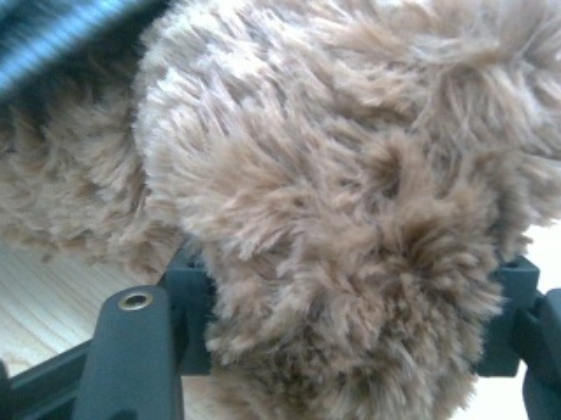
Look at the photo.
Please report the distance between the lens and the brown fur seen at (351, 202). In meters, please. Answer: 0.068 m
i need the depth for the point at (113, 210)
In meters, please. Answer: 0.104 m
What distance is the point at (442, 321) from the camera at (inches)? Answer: 2.7 in
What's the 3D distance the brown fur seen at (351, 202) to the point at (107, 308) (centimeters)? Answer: 4.7 cm
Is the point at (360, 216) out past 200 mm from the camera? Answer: No
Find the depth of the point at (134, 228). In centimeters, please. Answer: 10.3 cm
